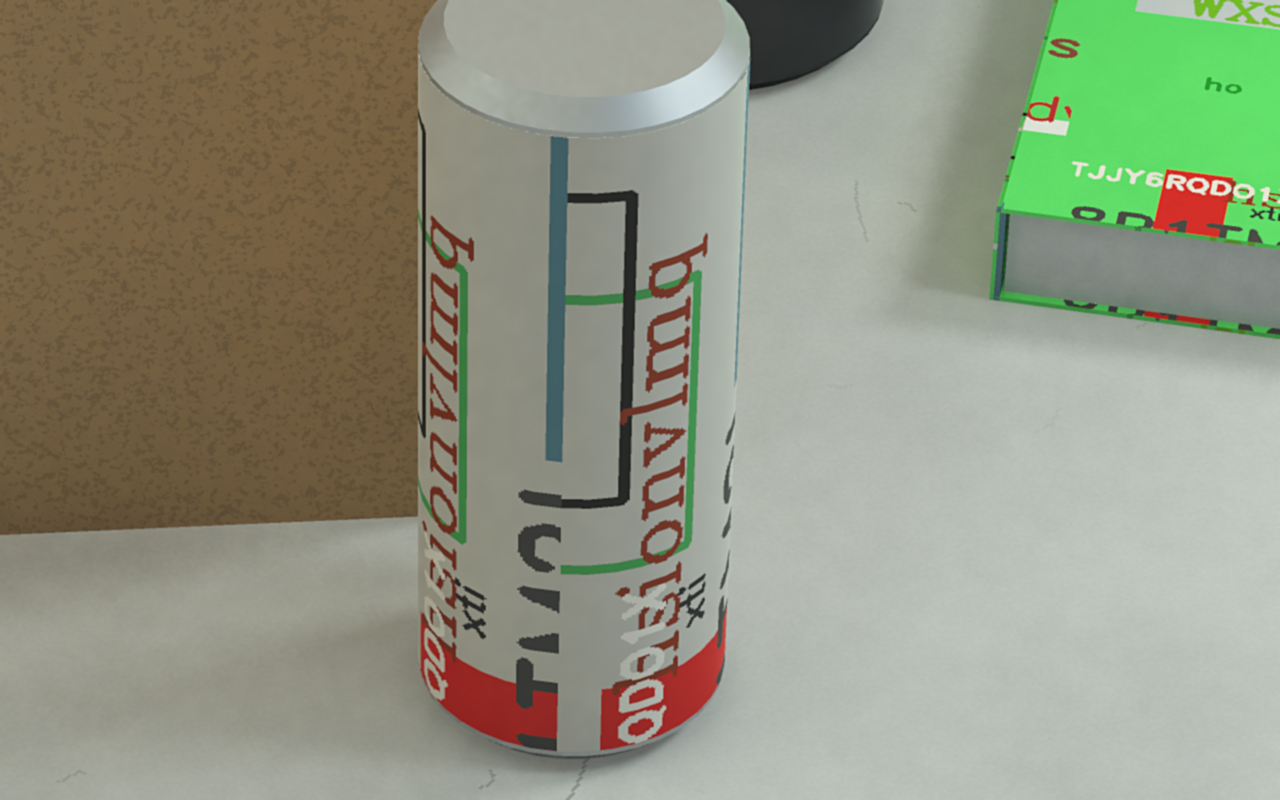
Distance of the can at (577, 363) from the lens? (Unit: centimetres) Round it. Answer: ~86 centimeters
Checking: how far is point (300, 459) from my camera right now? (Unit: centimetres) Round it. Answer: ~96 centimeters
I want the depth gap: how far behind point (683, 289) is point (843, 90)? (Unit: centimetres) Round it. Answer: ~23 centimeters
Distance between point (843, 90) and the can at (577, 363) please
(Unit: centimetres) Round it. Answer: ~24 centimeters
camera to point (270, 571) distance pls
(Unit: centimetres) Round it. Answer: ~96 centimeters
